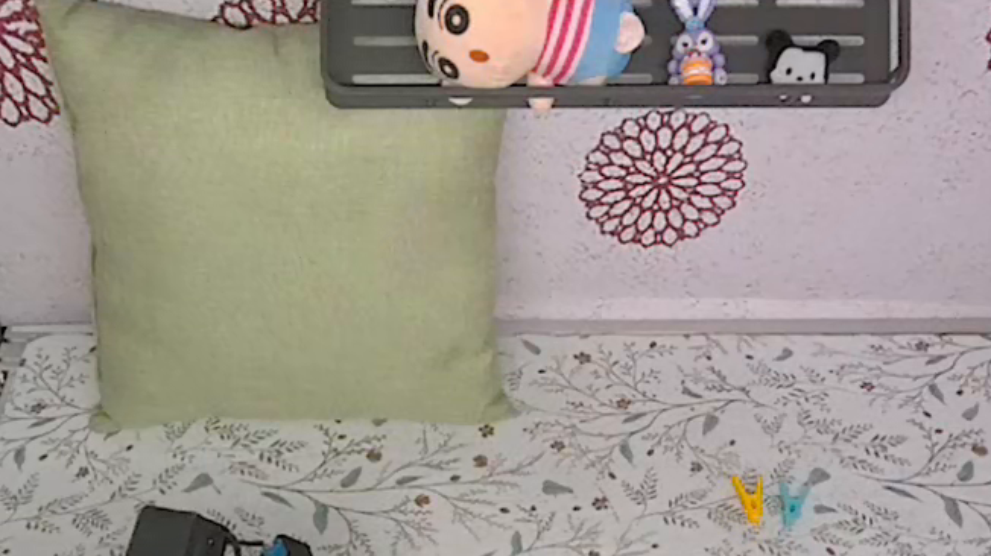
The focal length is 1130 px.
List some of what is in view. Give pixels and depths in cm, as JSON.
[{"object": "green cushion pillow", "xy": [367, 233], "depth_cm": 100.1}]
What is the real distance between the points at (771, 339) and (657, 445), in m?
0.205
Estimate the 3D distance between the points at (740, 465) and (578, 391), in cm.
18.6
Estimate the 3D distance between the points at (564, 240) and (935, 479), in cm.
44.9
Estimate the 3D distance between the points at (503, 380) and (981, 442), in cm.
48.8
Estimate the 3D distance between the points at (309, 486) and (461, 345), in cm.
20.5
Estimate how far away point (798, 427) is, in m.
1.160
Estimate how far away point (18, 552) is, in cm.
106.7
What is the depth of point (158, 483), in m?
1.109
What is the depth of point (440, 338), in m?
1.063
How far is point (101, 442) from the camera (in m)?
1.143
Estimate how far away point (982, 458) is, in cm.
113.2
